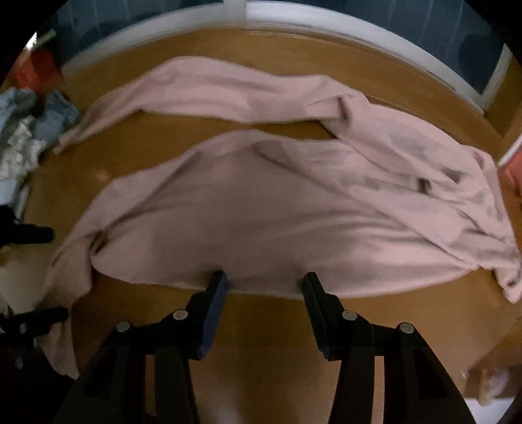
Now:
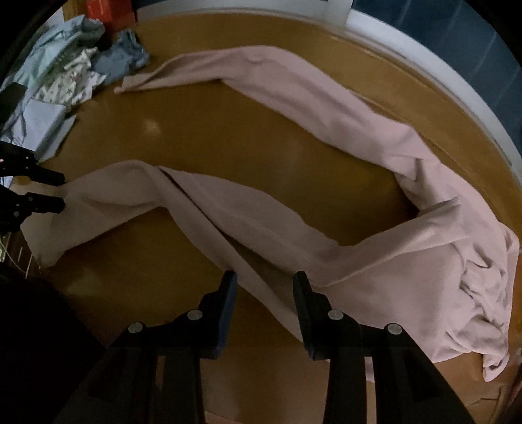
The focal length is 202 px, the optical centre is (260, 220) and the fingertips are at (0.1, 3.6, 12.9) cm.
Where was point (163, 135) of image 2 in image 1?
[108, 178]
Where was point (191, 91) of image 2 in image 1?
[120, 129]
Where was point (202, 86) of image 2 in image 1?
[127, 121]
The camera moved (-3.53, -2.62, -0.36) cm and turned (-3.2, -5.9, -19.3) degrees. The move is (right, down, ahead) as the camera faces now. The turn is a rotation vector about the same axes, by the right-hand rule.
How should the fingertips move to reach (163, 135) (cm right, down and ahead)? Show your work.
In image 1: (108, 178)
Lens distortion: too large to triangulate
Depth: about 19.1 cm
Right of the camera: about -10.8 cm
Down from the camera: about -9.4 cm
Offset = (right, down, depth) - fingertips = (-10.8, -9.4, 19.1) - (0.1, 3.6, 12.9) = (-10.9, -13.0, 6.2) cm
Would the fingertips close on that exact spot? no
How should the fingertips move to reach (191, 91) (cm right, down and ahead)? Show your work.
In image 1: (120, 129)
Lens distortion: too large to triangulate
Depth: about 21.3 cm
Right of the camera: about -9.0 cm
Down from the camera: about -16.9 cm
Offset = (right, down, depth) - fingertips = (-9.0, -16.9, 21.3) - (0.1, 3.6, 12.9) = (-9.1, -20.5, 8.4) cm
Would the fingertips close on that exact spot? no
